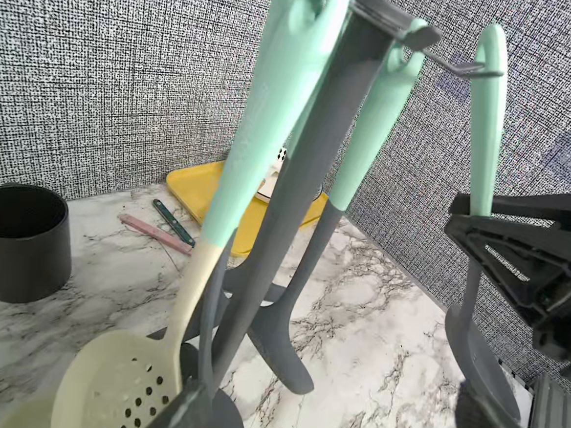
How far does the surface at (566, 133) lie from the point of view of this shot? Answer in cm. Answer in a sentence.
It's about 47.7 centimetres away.
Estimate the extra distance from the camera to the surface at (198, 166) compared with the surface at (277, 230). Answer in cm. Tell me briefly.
Something like 47.4 centimetres.
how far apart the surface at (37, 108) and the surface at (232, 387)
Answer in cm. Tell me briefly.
40.8 centimetres
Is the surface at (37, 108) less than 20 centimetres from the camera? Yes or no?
No
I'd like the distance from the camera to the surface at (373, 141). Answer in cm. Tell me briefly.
17.0 centimetres.
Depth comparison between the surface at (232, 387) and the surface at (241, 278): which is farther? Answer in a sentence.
The surface at (232, 387) lies farther out.
